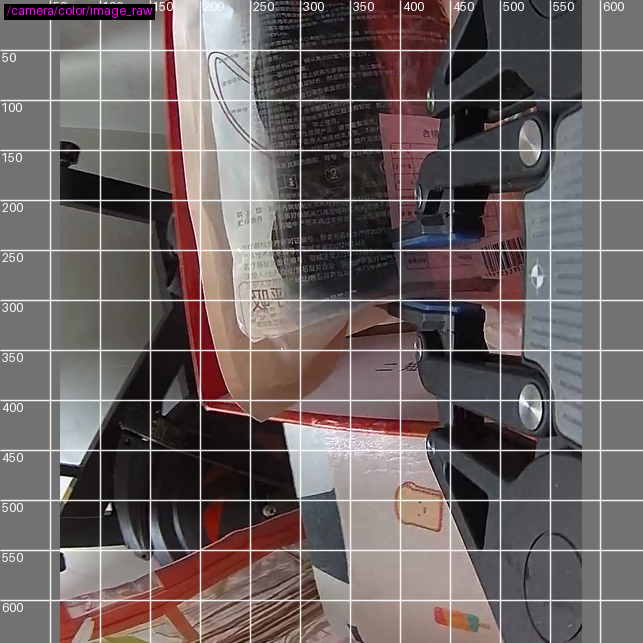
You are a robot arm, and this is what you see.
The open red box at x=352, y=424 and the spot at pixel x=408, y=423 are 0.027 meters apart.
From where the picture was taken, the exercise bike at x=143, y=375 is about 0.729 meters away.
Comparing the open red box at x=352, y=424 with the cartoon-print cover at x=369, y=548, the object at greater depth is the cartoon-print cover.
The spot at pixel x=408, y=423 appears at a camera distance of 0.172 meters.
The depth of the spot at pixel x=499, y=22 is 0.058 meters.
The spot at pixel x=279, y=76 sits 0.150 meters from the camera.
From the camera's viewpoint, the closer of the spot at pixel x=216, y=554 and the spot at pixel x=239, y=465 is the spot at pixel x=216, y=554.
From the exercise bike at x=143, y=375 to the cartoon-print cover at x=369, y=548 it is 0.512 meters.
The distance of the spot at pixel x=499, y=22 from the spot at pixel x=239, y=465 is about 0.822 meters.
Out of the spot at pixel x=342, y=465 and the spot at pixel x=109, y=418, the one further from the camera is the spot at pixel x=109, y=418.
